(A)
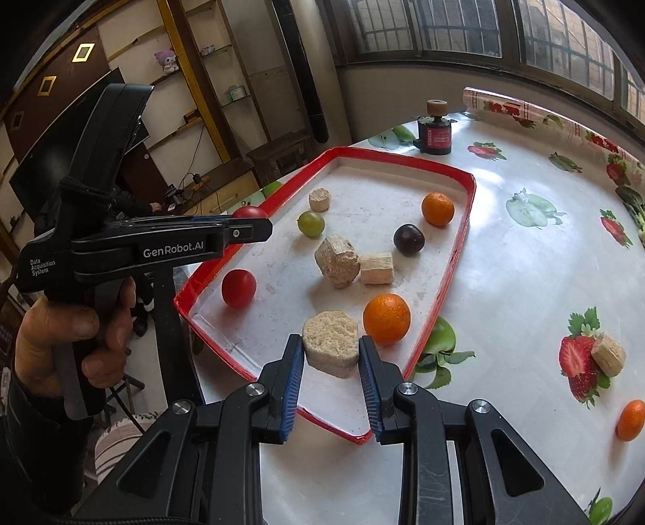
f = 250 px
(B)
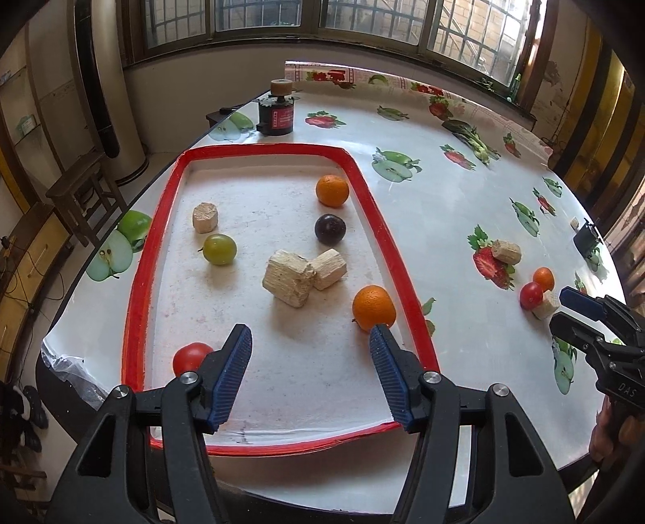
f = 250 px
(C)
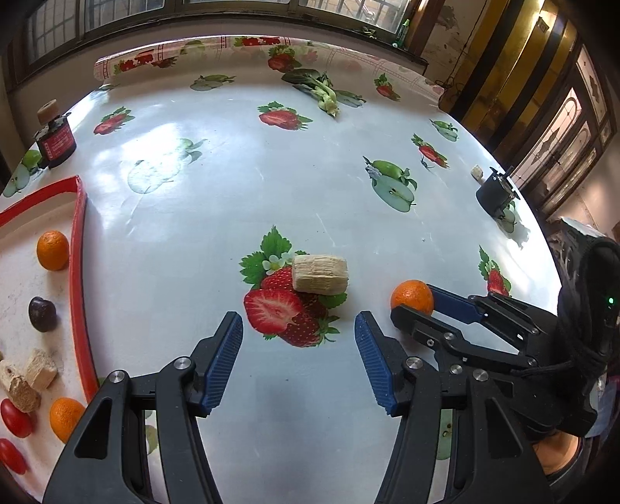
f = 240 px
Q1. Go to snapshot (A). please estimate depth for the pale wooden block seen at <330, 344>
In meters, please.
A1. I'd say 0.117 m.

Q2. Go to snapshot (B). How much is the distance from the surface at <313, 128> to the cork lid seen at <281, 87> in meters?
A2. Looks like 0.102 m.

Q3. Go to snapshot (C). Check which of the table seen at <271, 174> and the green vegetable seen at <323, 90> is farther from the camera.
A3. The green vegetable, it's more distant.

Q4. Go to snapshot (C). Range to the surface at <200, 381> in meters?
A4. Roughly 0.068 m from the viewpoint.

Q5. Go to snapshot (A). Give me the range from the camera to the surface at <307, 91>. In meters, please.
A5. I'd say 1.463 m.

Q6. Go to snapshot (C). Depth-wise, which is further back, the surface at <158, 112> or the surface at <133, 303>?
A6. The surface at <158, 112> is the farther one.

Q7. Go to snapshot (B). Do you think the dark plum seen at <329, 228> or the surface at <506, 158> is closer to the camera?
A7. It's the dark plum seen at <329, 228>.

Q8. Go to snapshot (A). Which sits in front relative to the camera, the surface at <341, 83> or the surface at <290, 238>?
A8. The surface at <290, 238>.

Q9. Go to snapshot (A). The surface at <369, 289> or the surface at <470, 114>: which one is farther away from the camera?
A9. The more distant is the surface at <470, 114>.

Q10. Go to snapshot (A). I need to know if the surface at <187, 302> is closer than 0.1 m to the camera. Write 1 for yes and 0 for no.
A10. 0

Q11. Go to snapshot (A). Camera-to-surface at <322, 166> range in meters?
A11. That's 0.324 m.

